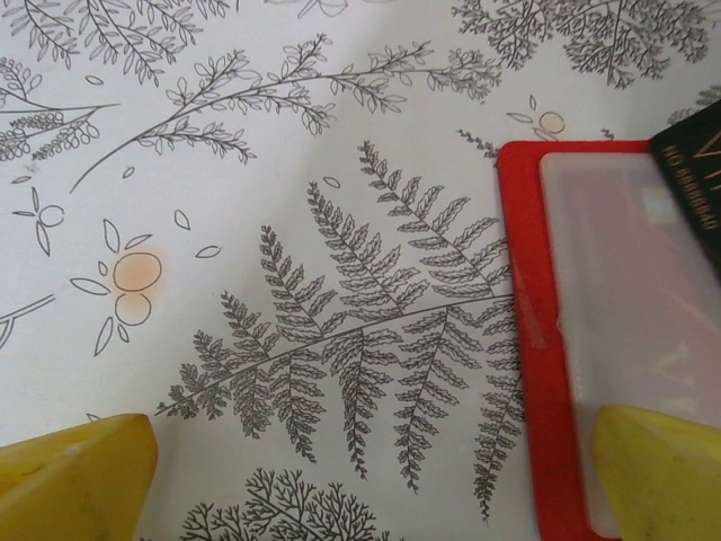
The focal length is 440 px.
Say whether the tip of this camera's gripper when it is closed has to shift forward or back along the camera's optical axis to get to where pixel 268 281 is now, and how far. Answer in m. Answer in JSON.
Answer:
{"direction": "forward", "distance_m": 0.024}

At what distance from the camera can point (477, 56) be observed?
13.6 cm

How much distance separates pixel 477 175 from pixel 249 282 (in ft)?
0.231

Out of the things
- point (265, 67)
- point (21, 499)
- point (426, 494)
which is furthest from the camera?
point (265, 67)

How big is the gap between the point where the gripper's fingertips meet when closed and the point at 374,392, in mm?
17

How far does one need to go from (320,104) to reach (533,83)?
0.215ft

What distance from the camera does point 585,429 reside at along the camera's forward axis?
106 millimetres

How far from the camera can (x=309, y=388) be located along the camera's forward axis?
0.111 metres

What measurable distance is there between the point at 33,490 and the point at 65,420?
52 mm

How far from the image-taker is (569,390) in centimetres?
10.8

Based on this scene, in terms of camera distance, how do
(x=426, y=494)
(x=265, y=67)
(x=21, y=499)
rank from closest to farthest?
(x=21, y=499), (x=426, y=494), (x=265, y=67)

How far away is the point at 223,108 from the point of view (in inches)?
5.13

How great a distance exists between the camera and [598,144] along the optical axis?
0.412 ft

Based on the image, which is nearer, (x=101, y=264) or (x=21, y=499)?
(x=21, y=499)

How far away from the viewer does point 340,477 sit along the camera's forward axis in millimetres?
106

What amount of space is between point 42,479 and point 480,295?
0.098 metres

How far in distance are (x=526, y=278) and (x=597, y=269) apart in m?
0.019

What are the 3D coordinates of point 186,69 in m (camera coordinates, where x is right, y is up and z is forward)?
(-0.055, 0.062, 0.133)

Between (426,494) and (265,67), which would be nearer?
(426,494)

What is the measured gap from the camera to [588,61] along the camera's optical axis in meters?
0.136

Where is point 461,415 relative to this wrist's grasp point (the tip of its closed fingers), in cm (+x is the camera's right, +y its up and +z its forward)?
(2.2, -0.2, 1.6)

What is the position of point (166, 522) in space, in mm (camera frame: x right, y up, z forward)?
(-47, -59, 103)

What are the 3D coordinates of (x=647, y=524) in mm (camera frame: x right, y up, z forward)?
(50, -45, 77)

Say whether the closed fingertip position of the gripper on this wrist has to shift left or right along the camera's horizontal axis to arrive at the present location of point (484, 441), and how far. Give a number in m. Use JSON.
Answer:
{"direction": "right", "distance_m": 0.028}

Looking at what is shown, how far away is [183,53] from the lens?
0.135 meters

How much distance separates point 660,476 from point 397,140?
10.0 centimetres

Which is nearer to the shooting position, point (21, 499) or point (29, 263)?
point (21, 499)
